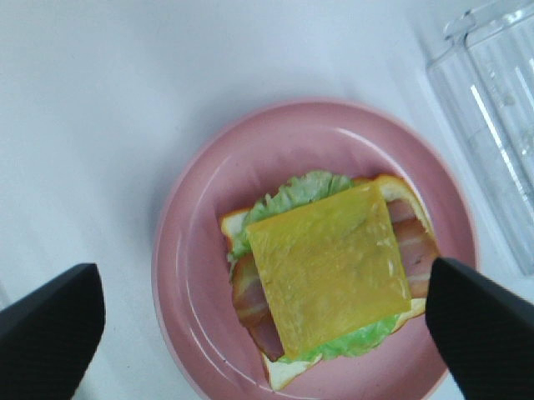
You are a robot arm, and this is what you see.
lateral move to align with the cheese at pixel 327,256: Right 1.6 inches.
distance, fingertips to the plate at pixel 288,139: 6.7 inches.
axial distance tip to the cheese at pixel 327,256: 4.6 inches.
